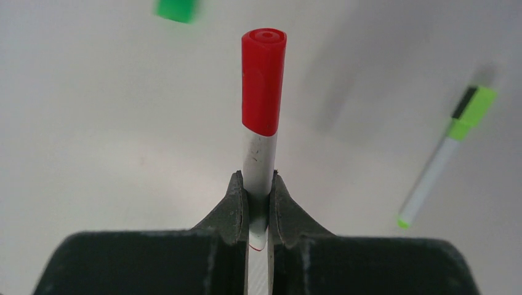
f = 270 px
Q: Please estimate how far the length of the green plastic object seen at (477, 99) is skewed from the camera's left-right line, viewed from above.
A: 68 deg.
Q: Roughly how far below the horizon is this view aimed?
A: 73 deg.
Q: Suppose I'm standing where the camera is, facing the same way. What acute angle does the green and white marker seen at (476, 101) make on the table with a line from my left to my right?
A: 70 deg.
